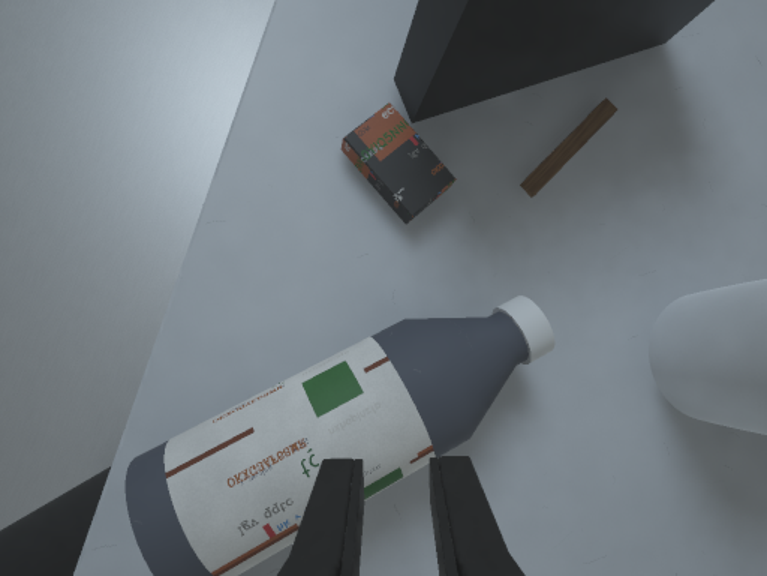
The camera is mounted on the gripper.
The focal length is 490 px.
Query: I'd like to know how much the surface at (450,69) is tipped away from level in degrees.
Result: 90°.
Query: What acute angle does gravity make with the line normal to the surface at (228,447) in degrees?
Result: 37°.
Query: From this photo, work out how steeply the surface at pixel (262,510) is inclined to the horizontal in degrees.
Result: 14°.
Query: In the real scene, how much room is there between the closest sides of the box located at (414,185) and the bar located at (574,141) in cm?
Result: 4.1cm.
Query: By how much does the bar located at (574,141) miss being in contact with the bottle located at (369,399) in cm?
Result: 6.7cm.
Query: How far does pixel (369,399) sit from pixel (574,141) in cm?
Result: 19.3cm.
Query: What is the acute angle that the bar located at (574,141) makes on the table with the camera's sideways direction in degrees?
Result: 45°.
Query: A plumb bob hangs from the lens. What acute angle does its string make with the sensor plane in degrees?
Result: 78°.
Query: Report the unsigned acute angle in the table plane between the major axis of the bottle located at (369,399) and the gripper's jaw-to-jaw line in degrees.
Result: 26°.
